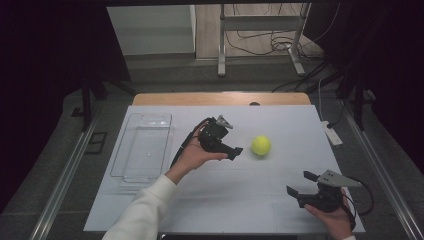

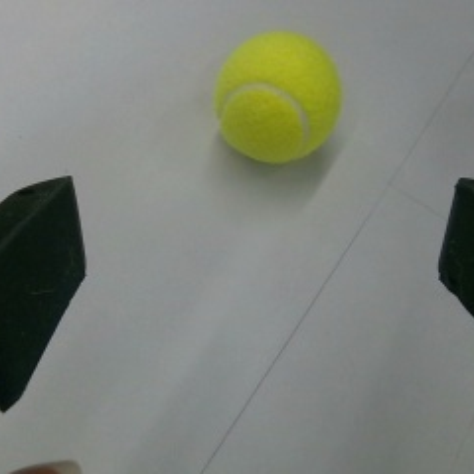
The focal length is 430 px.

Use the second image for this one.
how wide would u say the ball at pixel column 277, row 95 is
6.1 centimetres
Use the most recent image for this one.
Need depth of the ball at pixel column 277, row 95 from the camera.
19.7 centimetres
